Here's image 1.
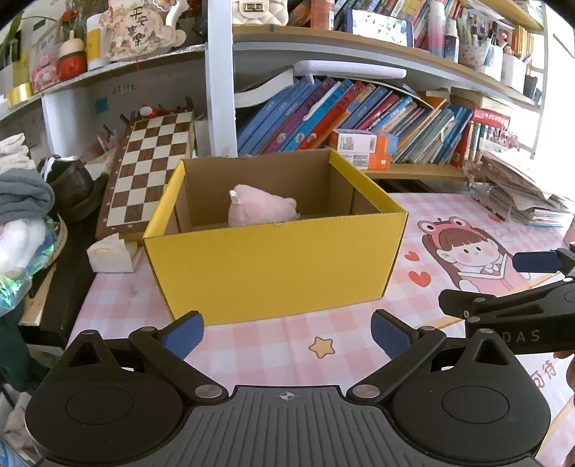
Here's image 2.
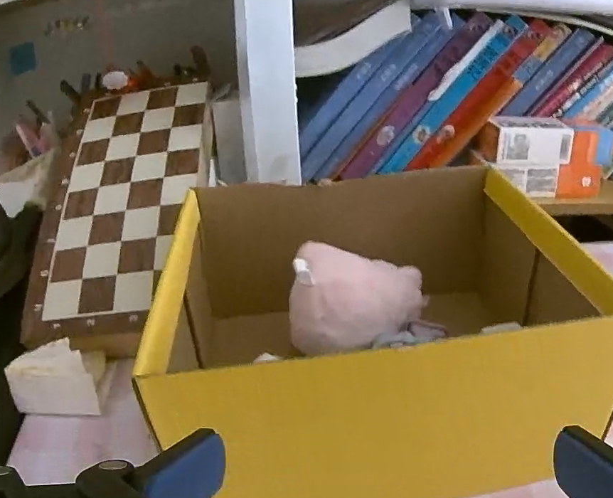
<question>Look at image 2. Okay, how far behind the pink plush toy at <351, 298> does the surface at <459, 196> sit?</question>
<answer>approx. 6.5 cm</answer>
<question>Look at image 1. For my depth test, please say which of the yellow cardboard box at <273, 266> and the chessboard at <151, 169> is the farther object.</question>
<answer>the chessboard</answer>
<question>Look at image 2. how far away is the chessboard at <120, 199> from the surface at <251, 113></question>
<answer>approx. 13.2 cm</answer>
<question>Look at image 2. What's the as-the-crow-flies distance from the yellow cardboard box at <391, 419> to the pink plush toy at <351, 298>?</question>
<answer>approx. 12.2 cm</answer>
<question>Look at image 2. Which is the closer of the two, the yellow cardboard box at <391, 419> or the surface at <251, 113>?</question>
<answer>the yellow cardboard box at <391, 419></answer>
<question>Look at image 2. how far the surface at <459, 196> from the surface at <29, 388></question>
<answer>approx. 35.6 cm</answer>
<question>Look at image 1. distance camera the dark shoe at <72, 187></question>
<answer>approx. 31.3 cm</answer>
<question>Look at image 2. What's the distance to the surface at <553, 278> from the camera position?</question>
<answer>approx. 30.0 cm</answer>
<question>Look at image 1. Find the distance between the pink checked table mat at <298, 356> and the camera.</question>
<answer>approx. 24.1 cm</answer>
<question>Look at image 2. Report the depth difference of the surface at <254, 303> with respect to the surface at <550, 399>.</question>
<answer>approx. 20.6 cm</answer>
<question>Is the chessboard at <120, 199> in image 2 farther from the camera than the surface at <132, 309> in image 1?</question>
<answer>yes</answer>
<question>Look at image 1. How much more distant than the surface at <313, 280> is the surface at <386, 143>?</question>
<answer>approx. 26.3 cm</answer>
